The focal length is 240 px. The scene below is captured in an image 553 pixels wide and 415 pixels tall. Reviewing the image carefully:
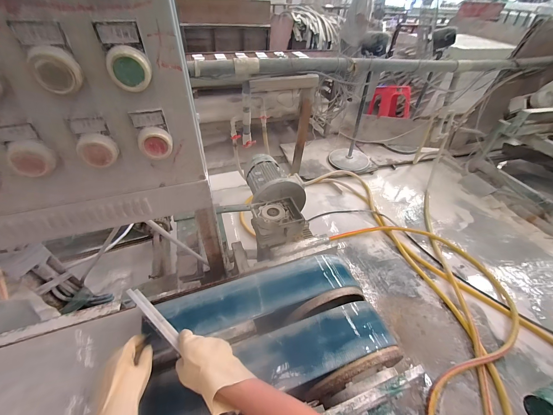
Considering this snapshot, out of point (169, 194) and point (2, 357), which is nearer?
point (169, 194)

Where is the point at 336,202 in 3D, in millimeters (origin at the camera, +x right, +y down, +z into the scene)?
(566, -46, 2238)

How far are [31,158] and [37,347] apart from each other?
563 millimetres

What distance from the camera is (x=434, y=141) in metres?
2.297

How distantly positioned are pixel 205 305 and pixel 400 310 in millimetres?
1300

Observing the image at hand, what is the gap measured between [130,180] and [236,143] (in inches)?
67.24

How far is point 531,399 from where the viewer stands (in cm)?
58.0

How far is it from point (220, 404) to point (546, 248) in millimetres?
2589

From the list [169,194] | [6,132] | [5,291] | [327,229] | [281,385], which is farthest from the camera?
[327,229]

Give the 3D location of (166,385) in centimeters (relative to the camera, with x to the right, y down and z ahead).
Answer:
(-21.8, 35.4, 47.5)

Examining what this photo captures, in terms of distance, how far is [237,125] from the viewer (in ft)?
5.950

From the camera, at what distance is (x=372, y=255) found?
1.705 metres

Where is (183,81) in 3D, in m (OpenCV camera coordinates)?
(-0.085, -0.116, 0.219)

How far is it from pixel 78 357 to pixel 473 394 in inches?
61.89

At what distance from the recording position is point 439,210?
211.5cm

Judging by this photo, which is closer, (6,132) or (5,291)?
(6,132)

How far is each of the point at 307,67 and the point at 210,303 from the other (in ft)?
5.100

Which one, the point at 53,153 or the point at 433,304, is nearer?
the point at 53,153

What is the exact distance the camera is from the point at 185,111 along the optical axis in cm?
23.6

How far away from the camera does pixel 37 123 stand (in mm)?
203

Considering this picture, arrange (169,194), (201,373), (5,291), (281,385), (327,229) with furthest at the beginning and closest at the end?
(327,229) → (5,291) → (281,385) → (201,373) → (169,194)

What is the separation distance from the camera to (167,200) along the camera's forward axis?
0.295 m

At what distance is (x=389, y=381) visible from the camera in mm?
525
